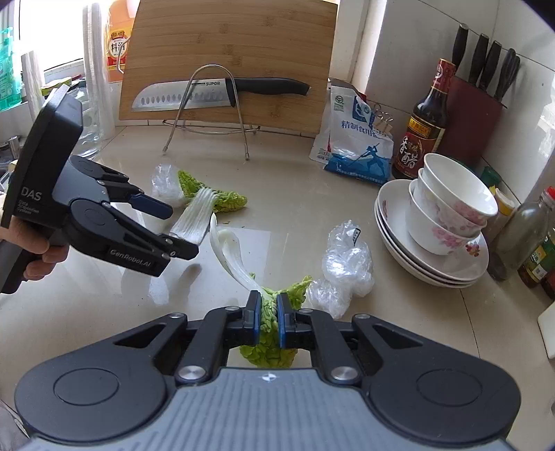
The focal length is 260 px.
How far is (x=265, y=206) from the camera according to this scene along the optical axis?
1.100 feet

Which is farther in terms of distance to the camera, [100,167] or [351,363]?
[100,167]

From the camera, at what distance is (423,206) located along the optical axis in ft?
0.82

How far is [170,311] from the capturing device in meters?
0.22

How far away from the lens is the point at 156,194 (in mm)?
286

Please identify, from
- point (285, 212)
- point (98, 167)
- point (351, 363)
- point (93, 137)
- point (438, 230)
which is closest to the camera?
point (351, 363)

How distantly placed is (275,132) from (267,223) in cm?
26.7

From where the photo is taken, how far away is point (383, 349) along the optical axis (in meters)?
0.07

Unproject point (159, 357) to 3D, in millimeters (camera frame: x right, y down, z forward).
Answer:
(-32, 35, 64)

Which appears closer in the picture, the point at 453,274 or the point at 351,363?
the point at 351,363

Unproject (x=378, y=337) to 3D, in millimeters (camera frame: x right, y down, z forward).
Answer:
(35, 32, 73)

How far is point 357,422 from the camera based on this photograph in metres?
0.04

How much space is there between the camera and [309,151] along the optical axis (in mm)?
453

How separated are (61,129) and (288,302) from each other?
151 millimetres

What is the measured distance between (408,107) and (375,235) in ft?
1.03

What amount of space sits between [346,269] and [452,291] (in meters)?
0.18

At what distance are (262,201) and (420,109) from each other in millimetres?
310

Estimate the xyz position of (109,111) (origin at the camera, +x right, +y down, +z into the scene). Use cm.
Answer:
(-32.1, -25.5, 40.0)

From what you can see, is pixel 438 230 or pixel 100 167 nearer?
pixel 100 167

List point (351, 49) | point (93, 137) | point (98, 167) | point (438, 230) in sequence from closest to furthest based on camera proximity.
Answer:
1. point (98, 167)
2. point (438, 230)
3. point (93, 137)
4. point (351, 49)

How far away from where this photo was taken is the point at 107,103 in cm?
38.5

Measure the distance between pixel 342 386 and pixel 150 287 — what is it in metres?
0.23

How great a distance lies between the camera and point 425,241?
260 millimetres
